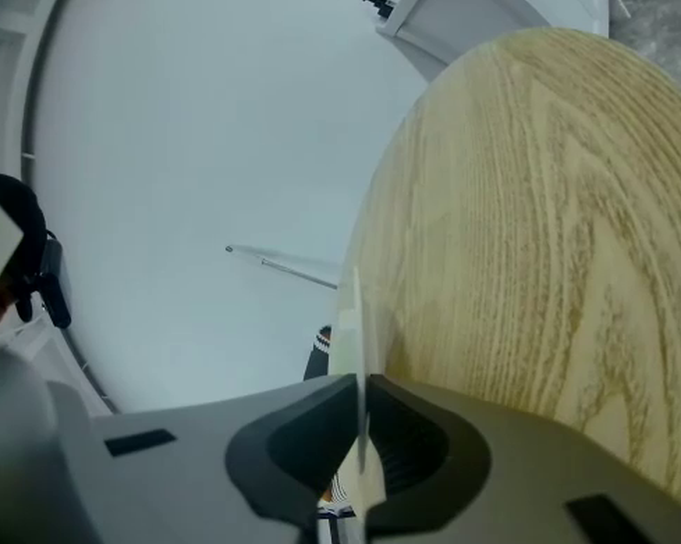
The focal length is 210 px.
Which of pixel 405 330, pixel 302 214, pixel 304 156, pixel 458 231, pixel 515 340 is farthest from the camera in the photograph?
pixel 302 214

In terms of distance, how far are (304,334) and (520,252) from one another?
3.625 ft

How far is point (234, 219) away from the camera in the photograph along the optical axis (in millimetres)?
805

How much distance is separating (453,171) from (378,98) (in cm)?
74.6

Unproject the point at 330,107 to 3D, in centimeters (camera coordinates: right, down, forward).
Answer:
(-5.0, -58.3, 64.5)

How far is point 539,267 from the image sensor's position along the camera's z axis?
0.200 ft

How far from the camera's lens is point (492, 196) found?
0.094 meters

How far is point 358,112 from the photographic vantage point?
2.147ft

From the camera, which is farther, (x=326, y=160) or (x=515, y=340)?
(x=326, y=160)

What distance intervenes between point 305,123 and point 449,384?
84.4 centimetres

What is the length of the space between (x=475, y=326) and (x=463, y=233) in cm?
5.9

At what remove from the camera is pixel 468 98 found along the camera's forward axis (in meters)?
0.126

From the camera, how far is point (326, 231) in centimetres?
85.2

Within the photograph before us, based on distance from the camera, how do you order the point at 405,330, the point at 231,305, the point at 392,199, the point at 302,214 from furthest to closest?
1. the point at 231,305
2. the point at 302,214
3. the point at 392,199
4. the point at 405,330

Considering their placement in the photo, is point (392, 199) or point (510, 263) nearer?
point (510, 263)

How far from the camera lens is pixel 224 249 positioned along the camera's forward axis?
0.859 m

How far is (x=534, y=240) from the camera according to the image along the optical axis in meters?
0.065

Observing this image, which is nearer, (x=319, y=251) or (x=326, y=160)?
(x=326, y=160)

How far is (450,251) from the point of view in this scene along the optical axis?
125 millimetres

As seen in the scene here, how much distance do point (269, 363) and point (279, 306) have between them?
42.8 centimetres

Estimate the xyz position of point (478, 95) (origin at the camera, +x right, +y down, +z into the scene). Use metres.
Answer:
(0.101, -0.139, 0.113)

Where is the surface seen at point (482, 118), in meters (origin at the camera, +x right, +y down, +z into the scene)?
(0.095, -0.109, 0.107)

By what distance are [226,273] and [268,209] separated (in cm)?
35.4
